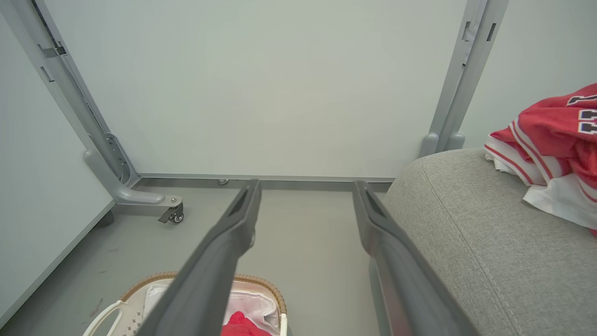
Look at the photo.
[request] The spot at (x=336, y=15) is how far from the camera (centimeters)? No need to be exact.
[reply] The spot at (x=336, y=15) sits 48 centimeters from the camera.
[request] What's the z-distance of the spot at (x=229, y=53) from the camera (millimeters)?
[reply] The distance between the lens and the spot at (x=229, y=53) is 546 millimeters.
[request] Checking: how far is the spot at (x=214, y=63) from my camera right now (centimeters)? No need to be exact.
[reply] The range from the camera to the spot at (x=214, y=63) is 56 centimeters.
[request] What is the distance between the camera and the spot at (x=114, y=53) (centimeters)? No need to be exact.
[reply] The estimated depth of the spot at (x=114, y=53) from the camera is 56 centimeters.
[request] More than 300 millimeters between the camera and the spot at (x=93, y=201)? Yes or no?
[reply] yes
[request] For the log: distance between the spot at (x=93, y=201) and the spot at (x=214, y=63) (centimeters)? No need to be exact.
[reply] In the real scene, the spot at (x=93, y=201) and the spot at (x=214, y=63) are separated by 51 centimeters, point to point.
